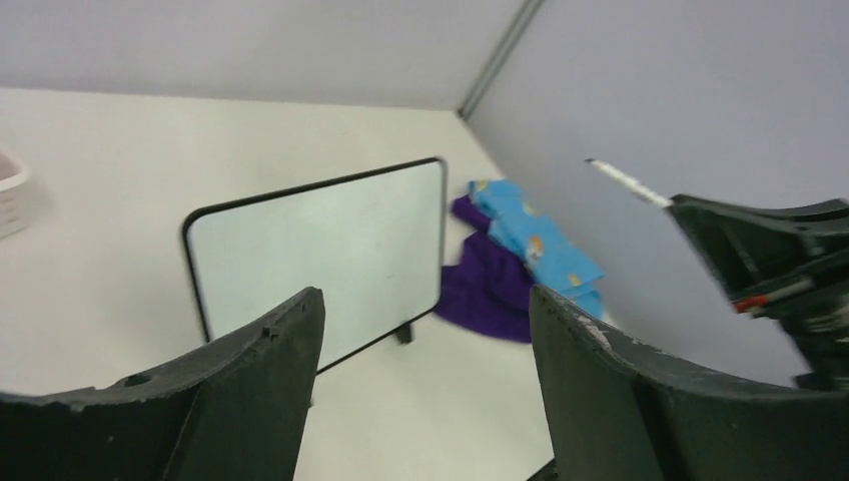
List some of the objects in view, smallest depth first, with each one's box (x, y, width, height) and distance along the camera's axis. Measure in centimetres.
white plastic basket: [0, 145, 30, 92]; 42.0 cm
small whiteboard: [183, 158, 264, 212]; 46.4 cm
purple cloth: [435, 195, 99, 148]; 66.8 cm
blue patterned cloth: [469, 180, 135, 138]; 77.9 cm

